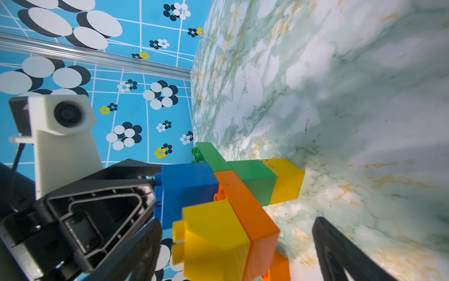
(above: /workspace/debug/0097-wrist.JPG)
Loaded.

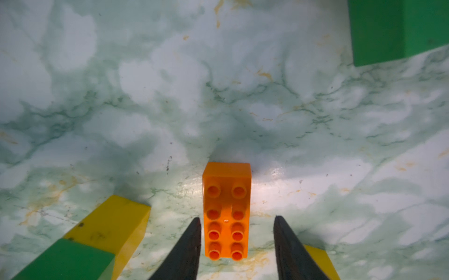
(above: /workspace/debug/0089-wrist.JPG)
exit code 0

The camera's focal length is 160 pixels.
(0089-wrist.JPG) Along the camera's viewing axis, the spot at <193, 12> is 92mm out.
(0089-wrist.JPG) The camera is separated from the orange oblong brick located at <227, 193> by 99mm.
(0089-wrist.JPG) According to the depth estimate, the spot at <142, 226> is 123mm from the camera.
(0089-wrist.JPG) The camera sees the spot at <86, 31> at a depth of 96mm.
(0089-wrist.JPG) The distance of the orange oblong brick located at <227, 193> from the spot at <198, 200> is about 39mm.
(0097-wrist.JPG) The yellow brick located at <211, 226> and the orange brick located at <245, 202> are 28mm apart.
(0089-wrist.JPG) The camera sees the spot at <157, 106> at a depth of 107mm.
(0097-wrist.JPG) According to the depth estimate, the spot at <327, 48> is 144mm from the camera.
